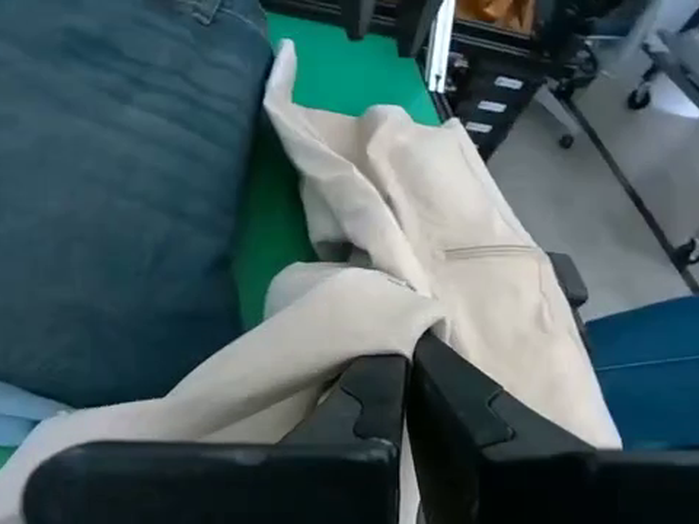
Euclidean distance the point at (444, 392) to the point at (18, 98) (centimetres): 29.1
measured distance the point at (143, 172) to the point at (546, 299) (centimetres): 29.7
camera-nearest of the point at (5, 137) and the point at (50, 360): point at (50, 360)
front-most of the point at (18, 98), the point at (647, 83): point at (18, 98)
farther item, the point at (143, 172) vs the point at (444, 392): point at (143, 172)
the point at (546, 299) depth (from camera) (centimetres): 36.3
